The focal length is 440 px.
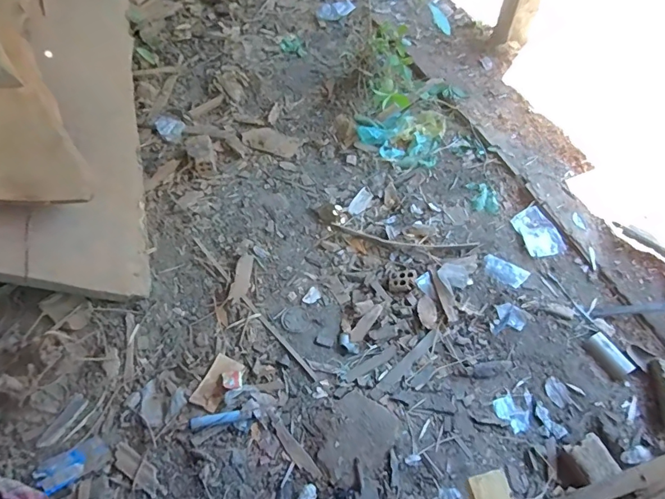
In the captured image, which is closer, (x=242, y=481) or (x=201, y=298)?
(x=242, y=481)

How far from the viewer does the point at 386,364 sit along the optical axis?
136.4 cm

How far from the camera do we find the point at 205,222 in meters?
1.699

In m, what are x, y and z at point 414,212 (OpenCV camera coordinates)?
(0.337, -0.152, 1.763)

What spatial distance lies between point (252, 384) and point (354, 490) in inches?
16.10

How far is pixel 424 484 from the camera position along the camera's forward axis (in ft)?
3.766

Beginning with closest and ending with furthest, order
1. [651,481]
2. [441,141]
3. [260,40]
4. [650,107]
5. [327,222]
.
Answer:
[651,481] → [327,222] → [441,141] → [650,107] → [260,40]

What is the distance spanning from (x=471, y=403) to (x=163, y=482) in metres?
0.870

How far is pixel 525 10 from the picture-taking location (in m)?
2.310

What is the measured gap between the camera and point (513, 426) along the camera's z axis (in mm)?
1252

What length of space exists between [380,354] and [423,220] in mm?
604

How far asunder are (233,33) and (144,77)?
630mm

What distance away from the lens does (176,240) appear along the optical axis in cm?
165.9

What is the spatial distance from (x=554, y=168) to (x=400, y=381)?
116.0cm

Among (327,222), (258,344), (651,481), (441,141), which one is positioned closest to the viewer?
(651,481)

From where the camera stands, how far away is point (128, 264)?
1.500m

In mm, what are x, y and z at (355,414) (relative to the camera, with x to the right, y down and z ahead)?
(68, 468, 1240)

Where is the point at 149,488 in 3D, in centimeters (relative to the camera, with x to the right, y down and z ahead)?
(-46.0, 60.6, 114.6)

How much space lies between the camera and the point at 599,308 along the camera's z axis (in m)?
1.427

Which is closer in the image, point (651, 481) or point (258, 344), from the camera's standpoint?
point (651, 481)

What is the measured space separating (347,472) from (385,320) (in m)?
0.484

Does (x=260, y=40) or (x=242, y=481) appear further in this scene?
(x=260, y=40)

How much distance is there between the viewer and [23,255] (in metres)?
1.342
